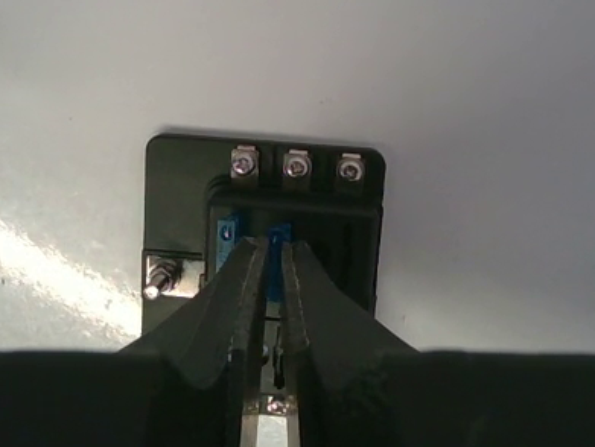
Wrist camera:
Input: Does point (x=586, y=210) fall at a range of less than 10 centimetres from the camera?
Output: no
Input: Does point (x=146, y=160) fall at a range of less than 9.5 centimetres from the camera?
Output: no
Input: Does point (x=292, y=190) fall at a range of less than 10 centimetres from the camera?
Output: no
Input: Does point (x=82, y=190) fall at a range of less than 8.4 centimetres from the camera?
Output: no
